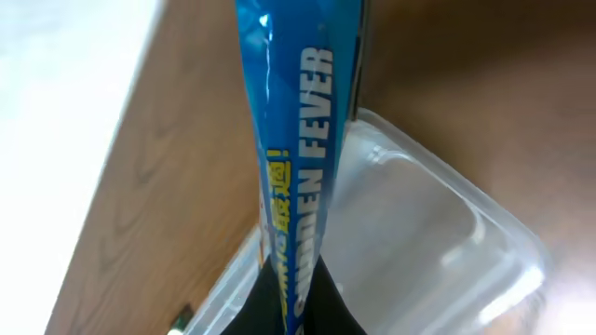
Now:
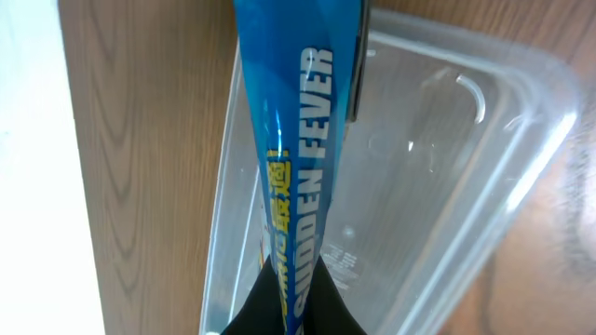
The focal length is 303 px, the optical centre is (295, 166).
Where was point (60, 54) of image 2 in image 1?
[144, 46]
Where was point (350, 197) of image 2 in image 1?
[349, 263]
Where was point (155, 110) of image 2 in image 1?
[208, 124]
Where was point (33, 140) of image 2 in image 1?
[88, 105]
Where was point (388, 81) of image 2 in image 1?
[413, 187]
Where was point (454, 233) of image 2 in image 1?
[424, 325]
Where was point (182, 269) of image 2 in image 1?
[169, 266]
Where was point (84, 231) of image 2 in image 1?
[88, 195]
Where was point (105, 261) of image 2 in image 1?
[95, 229]
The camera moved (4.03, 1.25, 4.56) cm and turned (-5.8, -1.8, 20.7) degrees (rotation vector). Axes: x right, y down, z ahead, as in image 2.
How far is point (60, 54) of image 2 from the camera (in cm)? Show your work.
Same point in image 1: (144, 46)
Lens distortion: small
Without the rotation = (144, 46) rotated by (5.8, 1.8, -20.7) degrees = (112, 74)
Shift in x = 112 - 60 = 52 px
Pixels from centre = 112 - 295 = -183 px
Depth = (focal length · move right - pixels from centre · move ahead) / shift = (303 · 4.03 - (-183) · 4.56) / 52 = (1221.09 - (-834.48)) / 52 = 2055.57 / 52 = 39.5 cm
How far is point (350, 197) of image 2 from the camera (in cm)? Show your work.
Same point in image 1: (349, 263)
Lens distortion: small
Without the rotation = (349, 263) rotated by (5.8, 1.8, -20.7) degrees = (382, 205)
Shift in x = 382 - 350 = 32 px
Pixels from centre = 382 - 295 = 87 px
Depth = (focal length · move right - pixels from centre · move ahead) / shift = (303 · 4.03 - 87 · 4.56) / 32 = (1221.09 - 396.72) / 32 = 824.37 / 32 = 25.8 cm
